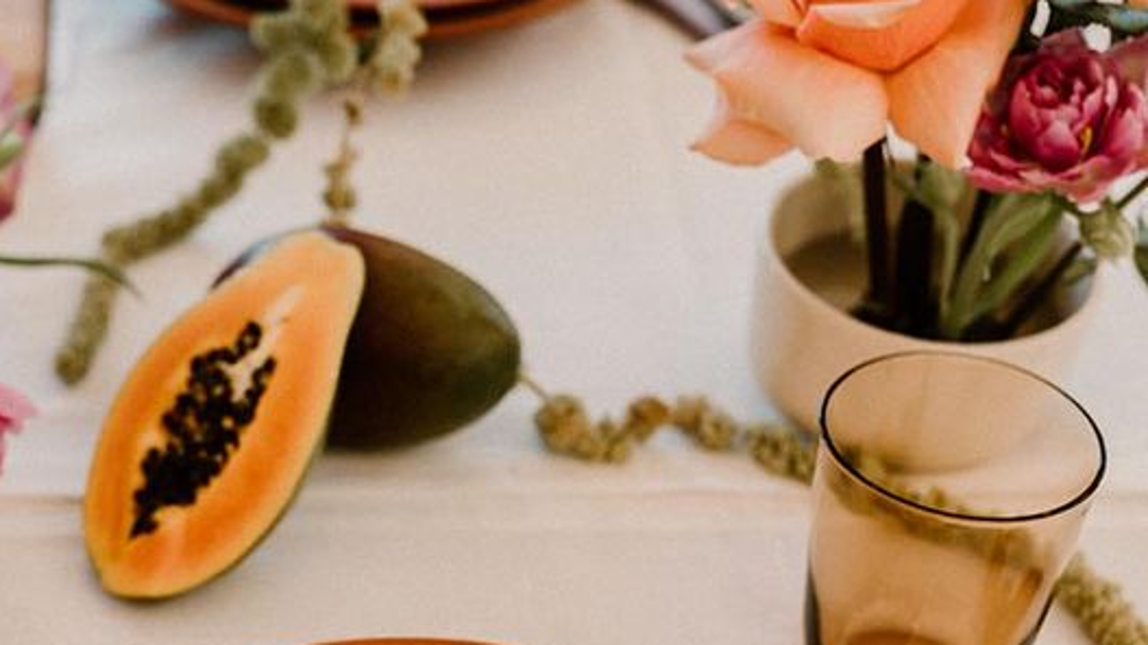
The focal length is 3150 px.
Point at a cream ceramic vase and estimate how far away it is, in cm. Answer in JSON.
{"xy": [826, 301], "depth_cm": 112.7}
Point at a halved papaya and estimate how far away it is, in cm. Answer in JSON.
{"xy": [221, 421], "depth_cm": 107.5}
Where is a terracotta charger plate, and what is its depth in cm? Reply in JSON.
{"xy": [443, 1], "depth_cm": 134.5}
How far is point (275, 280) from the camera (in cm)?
109.2
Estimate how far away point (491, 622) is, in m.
1.05
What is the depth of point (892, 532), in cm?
98.1
